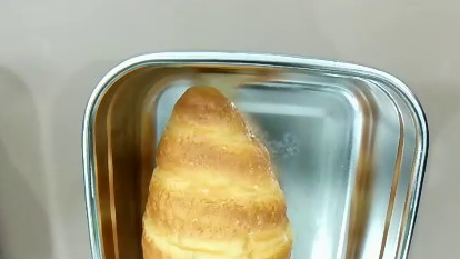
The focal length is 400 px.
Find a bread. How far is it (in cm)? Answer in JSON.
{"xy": [216, 223], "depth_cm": 15.7}
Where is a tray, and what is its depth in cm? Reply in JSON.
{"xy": [342, 127], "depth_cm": 19.2}
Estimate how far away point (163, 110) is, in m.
0.191
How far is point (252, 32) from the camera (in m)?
0.180
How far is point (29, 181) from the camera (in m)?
0.200
